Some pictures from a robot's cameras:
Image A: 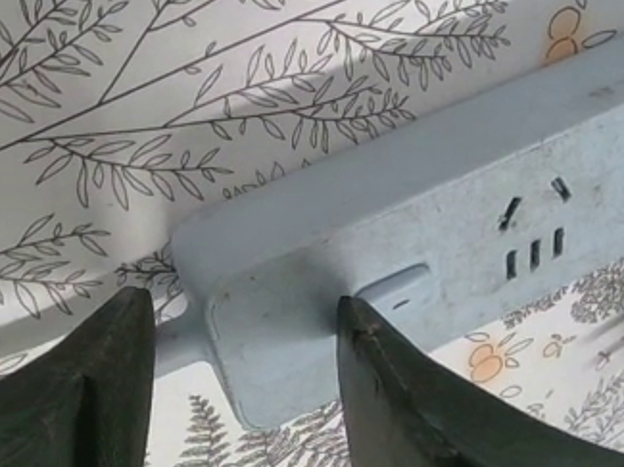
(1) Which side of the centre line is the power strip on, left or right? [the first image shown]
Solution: right
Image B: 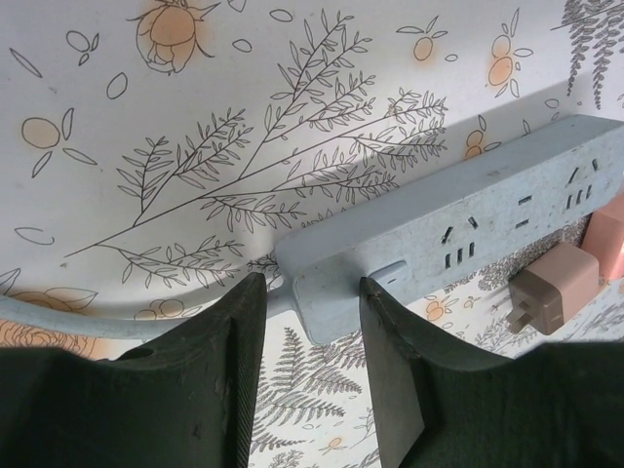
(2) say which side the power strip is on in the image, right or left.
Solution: right
